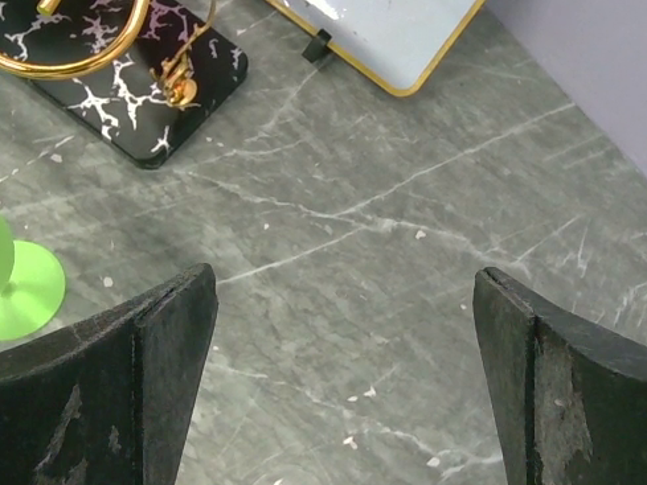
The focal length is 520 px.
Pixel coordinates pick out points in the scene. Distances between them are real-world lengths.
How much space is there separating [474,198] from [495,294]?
39.0 centimetres

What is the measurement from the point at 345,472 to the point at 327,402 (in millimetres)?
55

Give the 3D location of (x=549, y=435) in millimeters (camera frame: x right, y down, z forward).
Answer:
(41, 35, 93)

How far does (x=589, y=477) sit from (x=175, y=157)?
425mm

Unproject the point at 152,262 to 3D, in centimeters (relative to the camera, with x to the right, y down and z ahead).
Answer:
(-13.6, 1.5, 42.9)

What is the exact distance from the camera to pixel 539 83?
548 millimetres

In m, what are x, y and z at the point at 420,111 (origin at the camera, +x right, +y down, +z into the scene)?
(0.097, -0.131, 0.510)

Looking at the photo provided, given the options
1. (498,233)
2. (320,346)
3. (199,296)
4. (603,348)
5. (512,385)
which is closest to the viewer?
(603,348)

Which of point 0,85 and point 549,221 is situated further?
point 549,221

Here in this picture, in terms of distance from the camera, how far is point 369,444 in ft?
1.397

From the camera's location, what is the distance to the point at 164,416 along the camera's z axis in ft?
0.368

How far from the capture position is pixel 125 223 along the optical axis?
1.417 ft

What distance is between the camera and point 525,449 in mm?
106

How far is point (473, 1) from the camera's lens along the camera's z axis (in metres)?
0.451

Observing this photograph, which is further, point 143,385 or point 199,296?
point 199,296

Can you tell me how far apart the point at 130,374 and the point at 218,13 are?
472mm

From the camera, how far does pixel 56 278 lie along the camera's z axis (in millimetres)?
411

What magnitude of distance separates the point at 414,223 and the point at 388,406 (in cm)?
16.2

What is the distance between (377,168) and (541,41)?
0.243 meters

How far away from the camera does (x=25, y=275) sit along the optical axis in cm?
40.5

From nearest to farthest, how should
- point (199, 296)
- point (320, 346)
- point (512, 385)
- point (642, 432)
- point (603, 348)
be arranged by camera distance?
point (642, 432)
point (603, 348)
point (512, 385)
point (199, 296)
point (320, 346)

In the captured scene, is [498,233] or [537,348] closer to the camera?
[537,348]

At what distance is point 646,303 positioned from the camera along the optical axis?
0.507 metres
